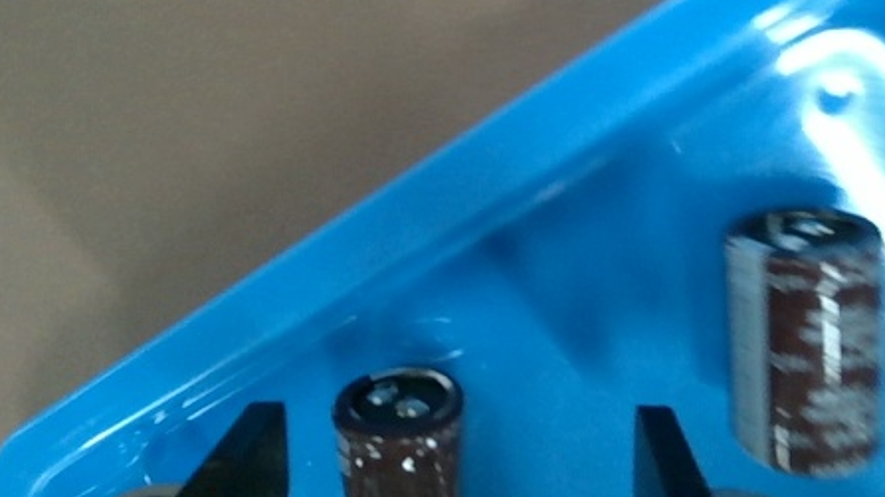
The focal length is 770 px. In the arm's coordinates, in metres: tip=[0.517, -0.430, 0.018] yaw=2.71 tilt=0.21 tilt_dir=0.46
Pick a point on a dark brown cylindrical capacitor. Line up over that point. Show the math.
Dark brown cylindrical capacitor: pixel (396, 418)
Where the gripper would land: (459, 460)
Offset right in the image ≈ -0.013 m
Offset up in the image ≈ 0.009 m
Image right, in the arm's axes = (cos(yaw), sin(yaw)) = (cos(2.71), sin(2.71)) = (-0.908, 0.418)
Image up, in the arm's axes = (-sin(yaw), cos(yaw)) = (-0.418, -0.908)
Move = offset right × image right + offset up × image up = -0.013 × (-0.908, 0.418) + 0.009 × (-0.418, -0.908) = (0.008, -0.014) m
New position = tip + move = (0.517, -0.430) + (0.008, -0.014) = (0.525, -0.444) m
Length of the move = √(0.008² + (-0.014)²) = 0.016 m
Lined up before the move (within 0.02 m)? 0.016 < 0.02, so yes
